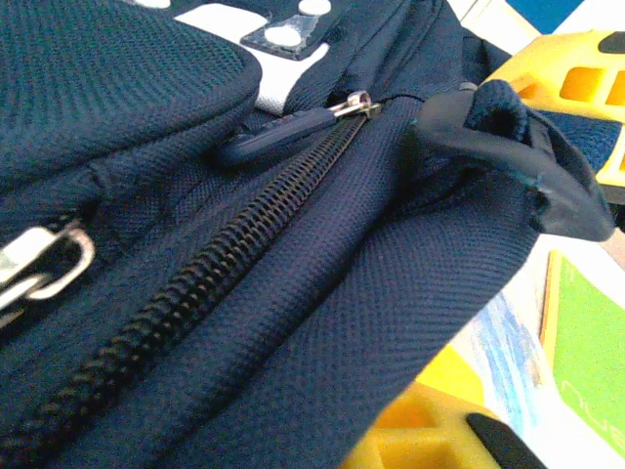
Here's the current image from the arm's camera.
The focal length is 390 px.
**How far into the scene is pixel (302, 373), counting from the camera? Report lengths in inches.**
Approximately 2.4 in.

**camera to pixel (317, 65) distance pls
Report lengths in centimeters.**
Depth: 14.1 cm.

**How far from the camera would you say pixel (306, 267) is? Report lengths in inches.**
The camera is 3.0 in from pixel (306, 267).

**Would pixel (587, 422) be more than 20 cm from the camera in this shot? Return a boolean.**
True

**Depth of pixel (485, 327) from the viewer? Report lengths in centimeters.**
Around 28.6 cm.

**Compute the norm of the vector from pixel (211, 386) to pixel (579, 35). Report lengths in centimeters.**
Straight line: 14.5 cm.

